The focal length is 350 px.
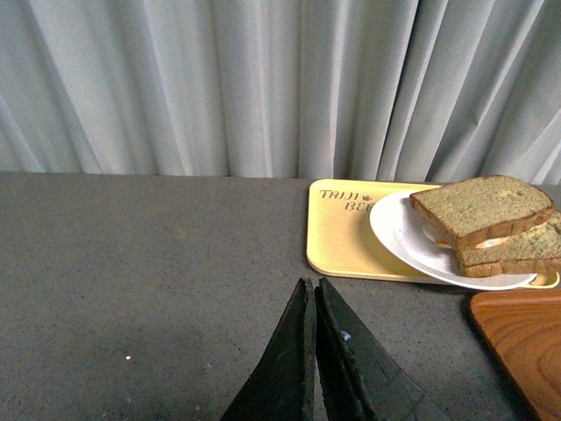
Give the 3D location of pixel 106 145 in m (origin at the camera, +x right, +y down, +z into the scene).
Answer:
(-0.304, -0.123, 0.609)

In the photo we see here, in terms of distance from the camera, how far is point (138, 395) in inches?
12.10

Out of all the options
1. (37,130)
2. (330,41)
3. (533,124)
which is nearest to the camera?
(330,41)

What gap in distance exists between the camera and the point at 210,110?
23.11 inches

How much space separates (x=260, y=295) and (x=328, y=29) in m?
0.372

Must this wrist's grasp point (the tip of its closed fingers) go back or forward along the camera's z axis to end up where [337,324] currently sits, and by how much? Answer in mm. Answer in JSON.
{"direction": "back", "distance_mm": 25}

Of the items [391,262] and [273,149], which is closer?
[391,262]

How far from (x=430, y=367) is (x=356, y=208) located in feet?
0.913

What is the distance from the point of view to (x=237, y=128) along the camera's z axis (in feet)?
1.907

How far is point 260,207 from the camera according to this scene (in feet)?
1.864

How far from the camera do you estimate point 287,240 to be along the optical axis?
1.620 ft

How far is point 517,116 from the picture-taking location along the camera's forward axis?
1.831 ft

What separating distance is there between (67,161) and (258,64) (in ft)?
1.328

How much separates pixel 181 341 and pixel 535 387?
1.098 ft

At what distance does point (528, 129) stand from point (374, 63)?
0.273m

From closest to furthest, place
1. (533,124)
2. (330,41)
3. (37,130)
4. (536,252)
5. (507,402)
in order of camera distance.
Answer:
1. (507,402)
2. (536,252)
3. (330,41)
4. (533,124)
5. (37,130)

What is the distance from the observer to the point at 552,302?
39.9 centimetres

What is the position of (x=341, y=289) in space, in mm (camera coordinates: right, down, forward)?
(72, 88, 413)

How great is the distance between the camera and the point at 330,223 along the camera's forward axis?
0.525 metres

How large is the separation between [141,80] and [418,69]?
16.52 inches

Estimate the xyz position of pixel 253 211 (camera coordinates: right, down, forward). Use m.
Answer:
(-0.042, -0.006, 0.558)

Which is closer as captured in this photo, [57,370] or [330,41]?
[57,370]

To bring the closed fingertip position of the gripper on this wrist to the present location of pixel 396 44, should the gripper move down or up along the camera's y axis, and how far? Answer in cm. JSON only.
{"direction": "up", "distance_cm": 26.1}

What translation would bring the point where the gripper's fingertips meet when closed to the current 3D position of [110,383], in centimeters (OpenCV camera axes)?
(-16.4, 13.2, 21.5)

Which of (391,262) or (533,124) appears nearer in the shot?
(391,262)

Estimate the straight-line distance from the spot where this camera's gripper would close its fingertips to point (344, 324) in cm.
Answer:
2.5

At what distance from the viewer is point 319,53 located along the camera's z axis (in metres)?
0.512
